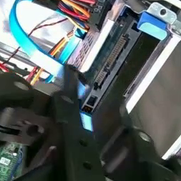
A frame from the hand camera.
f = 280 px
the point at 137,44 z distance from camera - 17.6cm
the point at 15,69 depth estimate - 33.6cm
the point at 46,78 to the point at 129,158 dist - 17.4cm
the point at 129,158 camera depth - 11.5cm
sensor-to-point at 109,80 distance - 18.6cm
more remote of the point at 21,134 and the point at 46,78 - the point at 46,78
